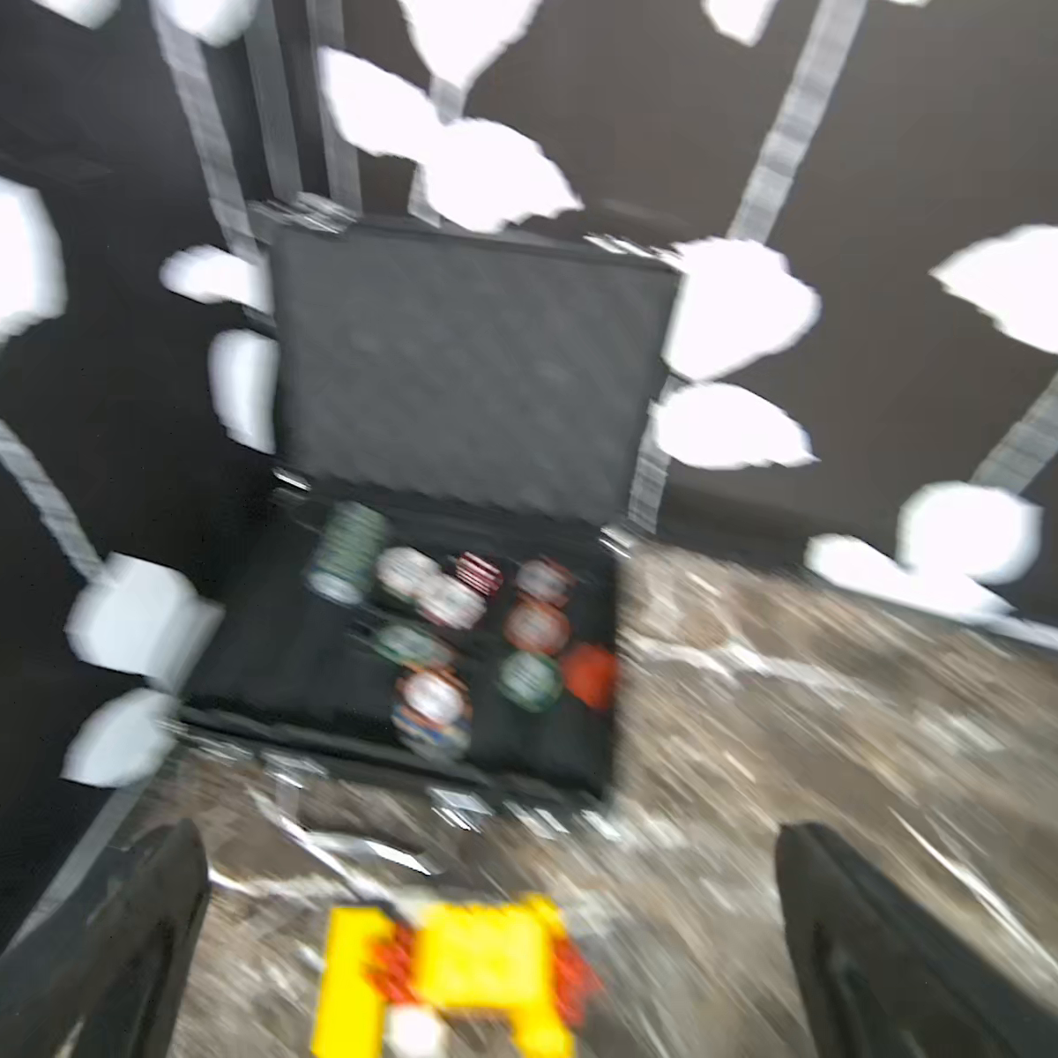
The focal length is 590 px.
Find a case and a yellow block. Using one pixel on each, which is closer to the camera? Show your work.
Case: pixel (469, 354), depth: about 43.5 cm
Yellow block: pixel (352, 1004), depth: about 30.0 cm
Comparison: 30.0 < 43.5
Closer to the camera: yellow block
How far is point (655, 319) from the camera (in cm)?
39.7
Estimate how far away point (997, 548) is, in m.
0.48
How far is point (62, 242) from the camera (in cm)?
28.5
